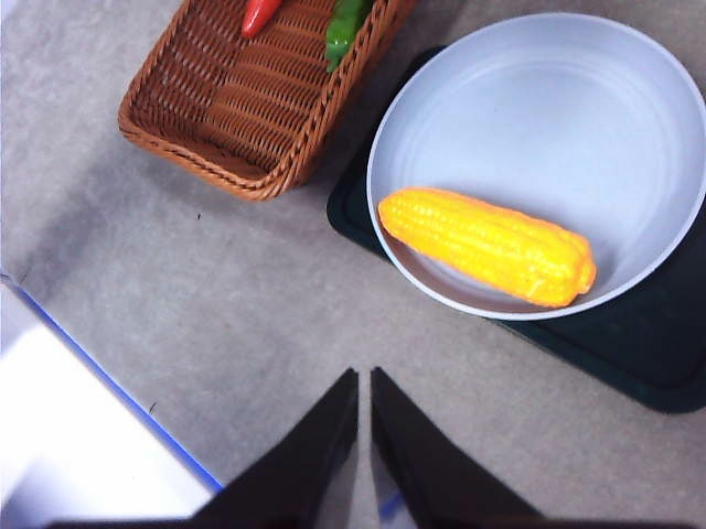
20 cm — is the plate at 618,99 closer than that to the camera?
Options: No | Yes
No
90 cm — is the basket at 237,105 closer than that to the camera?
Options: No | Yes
Yes
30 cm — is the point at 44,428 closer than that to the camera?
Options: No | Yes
No
